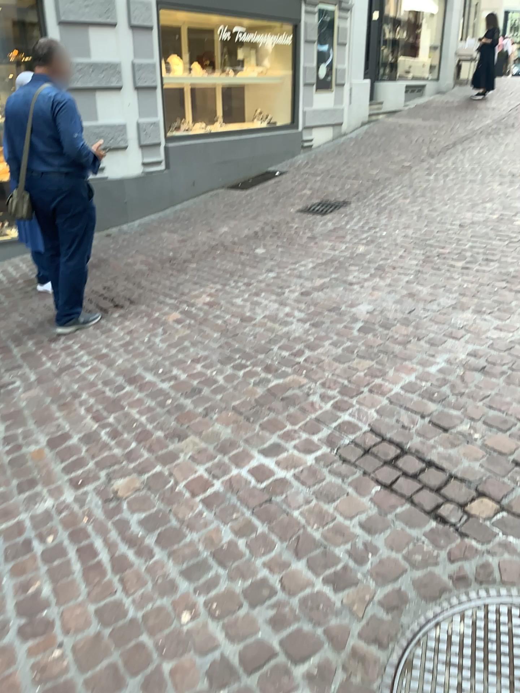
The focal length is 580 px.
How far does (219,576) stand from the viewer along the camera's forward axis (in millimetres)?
1774

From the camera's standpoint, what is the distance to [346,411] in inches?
99.9

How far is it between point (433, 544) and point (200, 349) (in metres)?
1.84

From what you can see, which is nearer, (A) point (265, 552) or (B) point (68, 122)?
(A) point (265, 552)

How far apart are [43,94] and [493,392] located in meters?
2.84

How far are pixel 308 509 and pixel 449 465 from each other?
0.55 metres

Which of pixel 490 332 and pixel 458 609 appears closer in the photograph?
pixel 458 609

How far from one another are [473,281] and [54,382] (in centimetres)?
266

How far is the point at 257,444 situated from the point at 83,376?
1.28 m

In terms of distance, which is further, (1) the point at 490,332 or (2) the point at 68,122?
(2) the point at 68,122

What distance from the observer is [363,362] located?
2.91 metres

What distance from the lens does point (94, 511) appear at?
2.12 meters

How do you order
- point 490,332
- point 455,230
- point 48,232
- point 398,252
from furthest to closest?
point 455,230, point 398,252, point 48,232, point 490,332

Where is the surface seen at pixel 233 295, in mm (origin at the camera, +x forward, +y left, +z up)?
(4047, 182, 308)

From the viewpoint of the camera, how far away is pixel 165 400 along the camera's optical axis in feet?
9.22

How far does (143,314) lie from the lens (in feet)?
13.0

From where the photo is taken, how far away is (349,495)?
205cm

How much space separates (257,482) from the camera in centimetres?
217

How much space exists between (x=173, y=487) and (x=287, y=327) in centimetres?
146

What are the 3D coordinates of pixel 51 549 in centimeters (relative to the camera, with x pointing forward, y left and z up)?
(197, 71, -72)

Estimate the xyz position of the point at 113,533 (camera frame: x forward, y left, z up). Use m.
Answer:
(2.00, 0.50, -0.68)

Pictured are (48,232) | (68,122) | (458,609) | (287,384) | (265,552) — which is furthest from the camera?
(48,232)

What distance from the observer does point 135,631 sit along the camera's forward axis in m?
1.63
